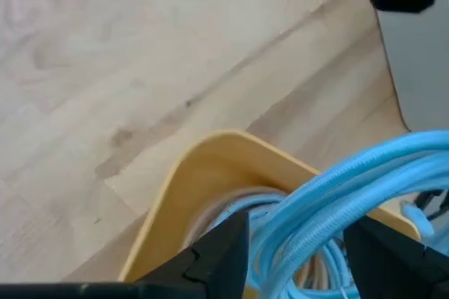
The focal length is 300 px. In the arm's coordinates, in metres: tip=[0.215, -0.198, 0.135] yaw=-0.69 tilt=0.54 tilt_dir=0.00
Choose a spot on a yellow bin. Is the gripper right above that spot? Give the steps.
Yellow bin: at (231, 163)
Spot straight below the gripper: (295, 219)
Gap right in the image ≈ 0.013 m (measured parallel to the ground, though from here the point appears left of the landing spot)
Gap up in the image ≈ 0.020 m
Image right, in the arm's axes = (cos(yaw), sin(yaw)) = (cos(-0.69), sin(-0.69)) = (0.771, -0.637)
Image up, in the arm's axes = (-sin(yaw), cos(yaw)) = (0.637, 0.771)
Move = gap right × image right + gap up × image up = 0.013 × (0.771, -0.637) + 0.020 × (0.637, 0.771) = (0.023, 0.007) m
Target = tip + move = (0.215, -0.198) + (0.023, 0.007) = (0.238, -0.191) m
Distance to move = √(0.023² + 0.007²) = 0.024 m
Lined up (within 0.02 m)? 0.024 ≥ 0.02, so no
